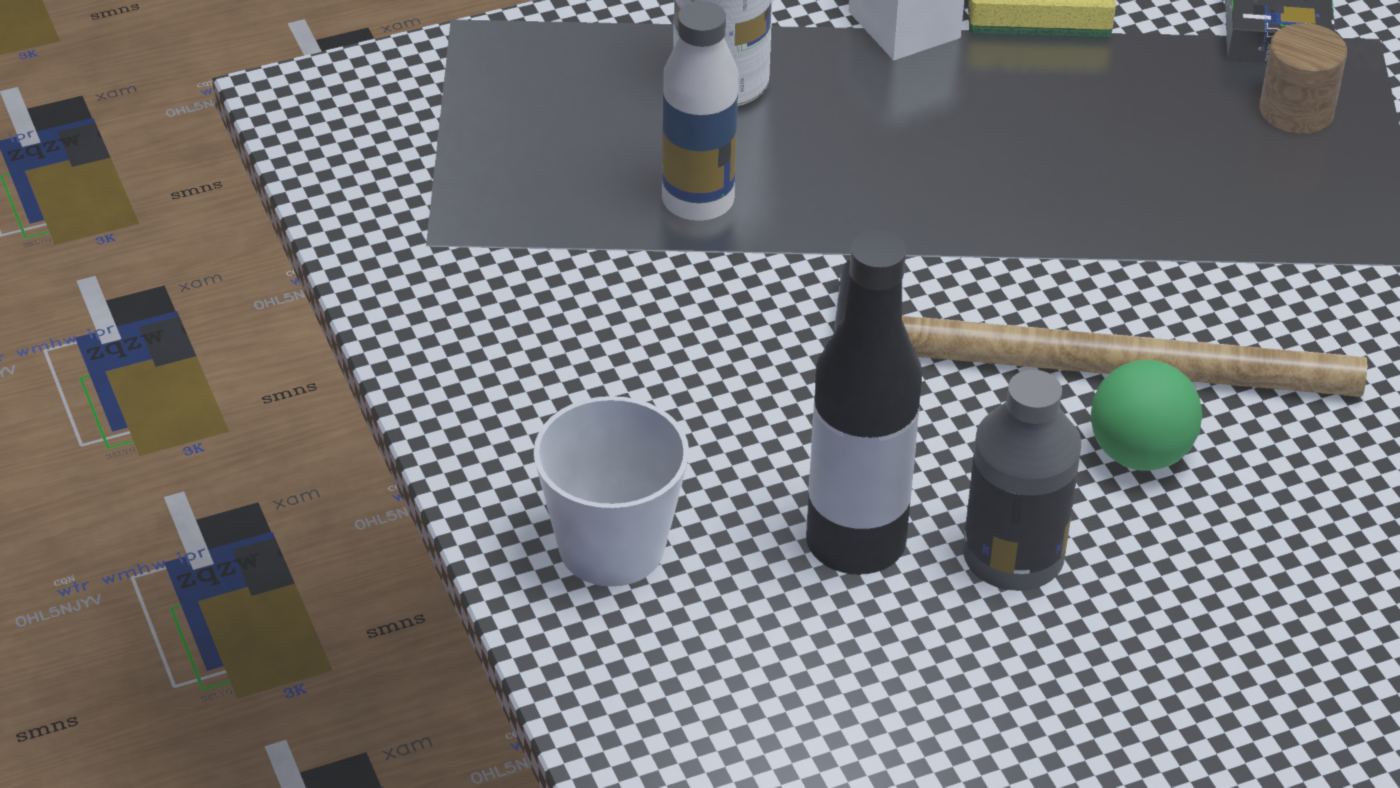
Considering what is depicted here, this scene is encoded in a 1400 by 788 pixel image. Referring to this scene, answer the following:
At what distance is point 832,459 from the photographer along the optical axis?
1785 mm

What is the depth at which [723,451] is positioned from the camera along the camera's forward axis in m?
1.913

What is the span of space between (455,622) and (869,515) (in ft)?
3.157

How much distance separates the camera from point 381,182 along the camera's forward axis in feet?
6.837

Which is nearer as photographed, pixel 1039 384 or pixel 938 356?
pixel 1039 384

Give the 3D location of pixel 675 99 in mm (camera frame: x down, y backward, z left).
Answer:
(-187, -1997, 16)

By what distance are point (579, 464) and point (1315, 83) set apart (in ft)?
1.968

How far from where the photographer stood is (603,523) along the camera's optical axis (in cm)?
178.0

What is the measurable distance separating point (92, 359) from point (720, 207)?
1052 millimetres

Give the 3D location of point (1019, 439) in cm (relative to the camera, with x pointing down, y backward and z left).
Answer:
(2.6, -176.7, -18.0)

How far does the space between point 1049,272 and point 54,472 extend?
1.144 m

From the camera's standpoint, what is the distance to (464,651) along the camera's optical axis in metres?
2.688

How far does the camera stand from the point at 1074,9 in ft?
7.176

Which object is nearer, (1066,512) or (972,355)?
(1066,512)

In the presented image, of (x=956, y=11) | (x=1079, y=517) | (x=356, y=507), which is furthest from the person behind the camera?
(x=356, y=507)

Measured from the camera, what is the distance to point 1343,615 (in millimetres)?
1828

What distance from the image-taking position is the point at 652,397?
194.5 centimetres

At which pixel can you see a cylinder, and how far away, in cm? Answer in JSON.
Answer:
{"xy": [1303, 78], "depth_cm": 210.0}
